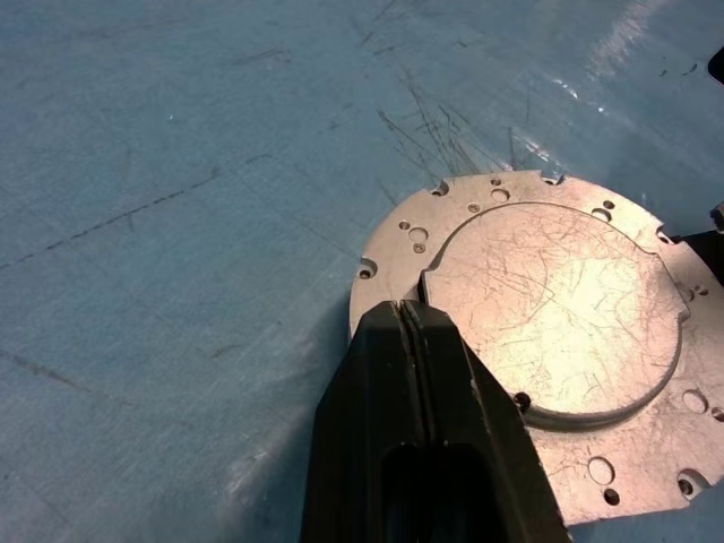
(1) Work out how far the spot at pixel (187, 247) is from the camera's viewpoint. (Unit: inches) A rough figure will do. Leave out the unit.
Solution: 6
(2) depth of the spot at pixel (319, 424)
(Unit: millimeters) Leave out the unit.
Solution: 71
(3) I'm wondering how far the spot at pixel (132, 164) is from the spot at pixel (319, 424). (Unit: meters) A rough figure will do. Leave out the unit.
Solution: 0.14
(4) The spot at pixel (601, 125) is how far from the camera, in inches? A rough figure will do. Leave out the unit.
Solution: 10
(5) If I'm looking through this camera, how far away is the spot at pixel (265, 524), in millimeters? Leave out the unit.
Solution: 112
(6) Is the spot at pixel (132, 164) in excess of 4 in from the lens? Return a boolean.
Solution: true
